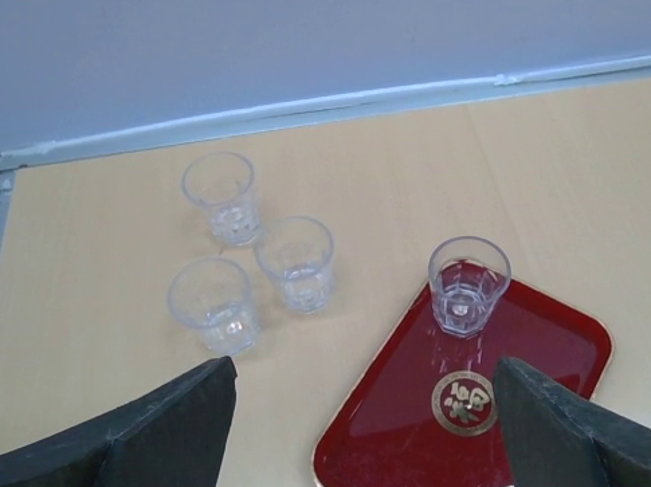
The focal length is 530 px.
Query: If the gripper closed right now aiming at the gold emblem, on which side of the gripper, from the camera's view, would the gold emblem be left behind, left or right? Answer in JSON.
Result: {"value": "right"}
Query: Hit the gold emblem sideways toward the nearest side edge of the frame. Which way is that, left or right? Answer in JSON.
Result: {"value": "right"}
